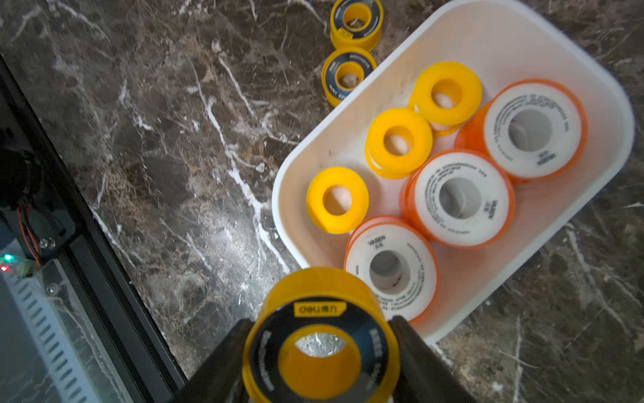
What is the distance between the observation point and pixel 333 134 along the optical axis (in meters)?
0.194

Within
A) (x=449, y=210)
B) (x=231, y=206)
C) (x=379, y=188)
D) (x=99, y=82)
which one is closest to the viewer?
(x=449, y=210)

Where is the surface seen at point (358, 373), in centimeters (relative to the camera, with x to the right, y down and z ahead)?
(1.3, 5.7, 8.0)

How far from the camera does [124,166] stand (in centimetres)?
26.9

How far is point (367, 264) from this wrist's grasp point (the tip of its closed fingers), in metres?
0.088

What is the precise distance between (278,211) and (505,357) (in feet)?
0.784

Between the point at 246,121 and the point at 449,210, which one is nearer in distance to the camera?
the point at 449,210

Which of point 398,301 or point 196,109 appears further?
point 196,109

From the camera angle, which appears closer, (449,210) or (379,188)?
(449,210)

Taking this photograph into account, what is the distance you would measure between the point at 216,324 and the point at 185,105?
0.234 m

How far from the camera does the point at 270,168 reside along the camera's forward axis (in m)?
0.247

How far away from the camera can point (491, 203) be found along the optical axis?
0.555 ft

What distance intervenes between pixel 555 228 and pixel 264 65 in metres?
0.296

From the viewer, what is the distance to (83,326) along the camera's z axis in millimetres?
251

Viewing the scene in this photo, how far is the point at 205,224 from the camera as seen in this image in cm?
25.0

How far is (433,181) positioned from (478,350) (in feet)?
0.516

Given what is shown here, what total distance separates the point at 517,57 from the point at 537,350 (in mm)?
240

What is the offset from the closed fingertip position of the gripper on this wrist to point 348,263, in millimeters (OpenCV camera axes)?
(21, -5, 80)

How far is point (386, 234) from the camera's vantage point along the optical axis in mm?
178

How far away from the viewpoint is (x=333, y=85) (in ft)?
0.755

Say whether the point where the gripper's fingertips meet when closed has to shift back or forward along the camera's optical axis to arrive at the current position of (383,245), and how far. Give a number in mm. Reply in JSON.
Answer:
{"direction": "forward", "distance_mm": 82}

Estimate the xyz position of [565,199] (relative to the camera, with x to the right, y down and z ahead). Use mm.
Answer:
(172, 0, 158)

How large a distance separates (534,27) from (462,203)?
0.132m

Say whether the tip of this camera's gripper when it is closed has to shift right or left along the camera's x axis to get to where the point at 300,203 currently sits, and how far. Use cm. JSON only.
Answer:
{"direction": "left", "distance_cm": 1.9}

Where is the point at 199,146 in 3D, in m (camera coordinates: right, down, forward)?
(-0.140, -0.057, 0.260)

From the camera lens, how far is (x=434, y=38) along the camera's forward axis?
188 millimetres

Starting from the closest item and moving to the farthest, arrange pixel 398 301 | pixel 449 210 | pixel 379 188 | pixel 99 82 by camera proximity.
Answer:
pixel 398 301
pixel 449 210
pixel 379 188
pixel 99 82
